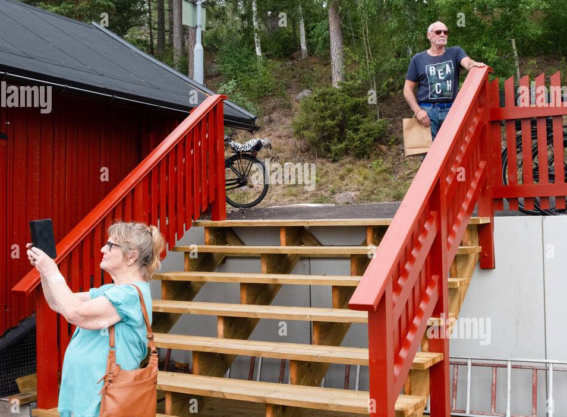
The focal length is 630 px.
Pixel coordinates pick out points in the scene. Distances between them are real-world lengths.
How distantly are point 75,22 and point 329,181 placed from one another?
8164 millimetres

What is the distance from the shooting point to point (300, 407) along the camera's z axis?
3.67 m

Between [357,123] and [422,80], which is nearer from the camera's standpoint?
[422,80]

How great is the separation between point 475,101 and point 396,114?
1219cm

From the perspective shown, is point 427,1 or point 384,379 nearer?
point 384,379

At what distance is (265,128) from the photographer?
720 inches

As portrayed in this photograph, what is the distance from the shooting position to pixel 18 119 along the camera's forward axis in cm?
535

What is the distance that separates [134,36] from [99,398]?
28.7m

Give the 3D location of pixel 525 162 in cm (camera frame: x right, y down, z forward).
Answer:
(192, -37, 500)

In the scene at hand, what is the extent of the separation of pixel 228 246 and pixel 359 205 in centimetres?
272

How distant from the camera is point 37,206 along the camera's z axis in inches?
217

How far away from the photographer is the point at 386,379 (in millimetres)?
2973

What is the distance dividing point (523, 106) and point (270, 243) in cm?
232

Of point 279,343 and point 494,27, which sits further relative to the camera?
point 494,27

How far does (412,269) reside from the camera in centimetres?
335

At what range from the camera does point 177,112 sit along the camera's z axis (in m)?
6.31

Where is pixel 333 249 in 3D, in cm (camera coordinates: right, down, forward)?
(37, 31, 469)

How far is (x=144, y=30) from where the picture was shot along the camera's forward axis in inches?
1252

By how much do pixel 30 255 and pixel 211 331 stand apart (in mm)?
3468

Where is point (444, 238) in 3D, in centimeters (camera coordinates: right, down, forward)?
(95, 18, 372)

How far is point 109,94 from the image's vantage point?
17.5 feet

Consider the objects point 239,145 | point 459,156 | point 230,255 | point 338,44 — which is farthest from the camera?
point 338,44

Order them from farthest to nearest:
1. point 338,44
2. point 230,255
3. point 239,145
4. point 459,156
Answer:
point 338,44 > point 239,145 > point 230,255 > point 459,156
